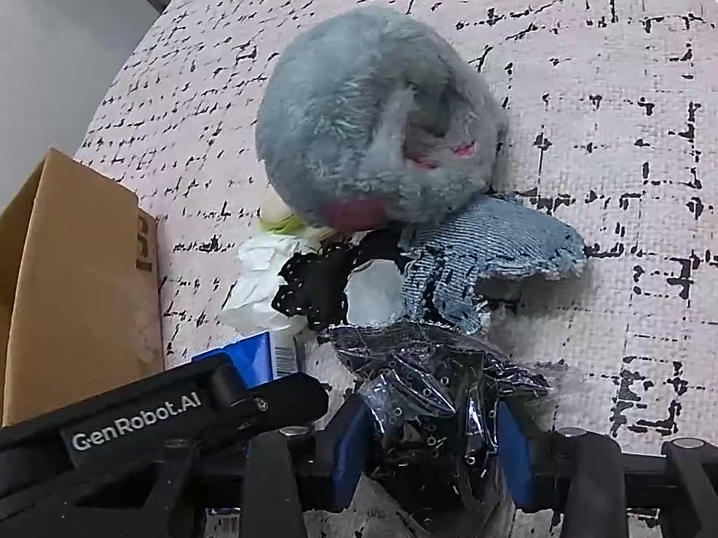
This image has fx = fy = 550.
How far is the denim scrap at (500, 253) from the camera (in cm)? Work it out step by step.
Actual size ≈ 5.9 cm
Endpoints: (402, 297), (566, 225)
Size in the image = √((566 − 402)² + (297 − 225)²) = 179 px
Distance = focal length × actual size ÷ size in the image = 550 × 5.9 ÷ 179 = 18.1 cm
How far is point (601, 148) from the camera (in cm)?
19.7
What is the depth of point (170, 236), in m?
0.32
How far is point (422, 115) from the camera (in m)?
0.17
